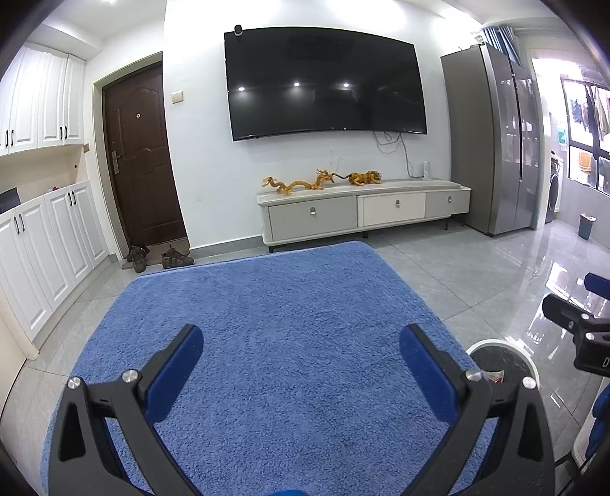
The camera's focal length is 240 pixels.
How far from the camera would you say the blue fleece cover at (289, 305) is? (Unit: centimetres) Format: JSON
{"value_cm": 36.3}
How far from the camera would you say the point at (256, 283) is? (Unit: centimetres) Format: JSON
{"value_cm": 42.7}
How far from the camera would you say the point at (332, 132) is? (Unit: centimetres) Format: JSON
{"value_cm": 151.4}
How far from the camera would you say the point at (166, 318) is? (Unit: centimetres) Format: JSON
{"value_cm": 34.5}
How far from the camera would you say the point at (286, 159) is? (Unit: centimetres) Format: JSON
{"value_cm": 153.5}
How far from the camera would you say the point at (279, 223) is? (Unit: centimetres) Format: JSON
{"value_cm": 142.5}
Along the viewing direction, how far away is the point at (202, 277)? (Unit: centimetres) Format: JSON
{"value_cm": 46.0}
